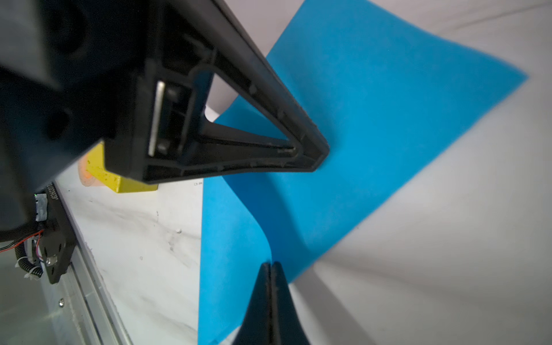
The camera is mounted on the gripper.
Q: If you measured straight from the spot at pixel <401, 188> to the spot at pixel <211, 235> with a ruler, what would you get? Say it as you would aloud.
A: eleven centimetres
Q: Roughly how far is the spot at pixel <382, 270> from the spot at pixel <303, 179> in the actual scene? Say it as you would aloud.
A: five centimetres
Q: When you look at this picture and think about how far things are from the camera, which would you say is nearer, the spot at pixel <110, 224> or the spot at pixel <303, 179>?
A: the spot at pixel <303, 179>
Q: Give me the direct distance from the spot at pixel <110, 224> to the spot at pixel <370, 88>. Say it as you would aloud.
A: twenty-five centimetres
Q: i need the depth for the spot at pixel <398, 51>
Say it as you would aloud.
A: eight centimetres
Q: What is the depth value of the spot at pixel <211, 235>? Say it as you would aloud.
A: thirteen centimetres
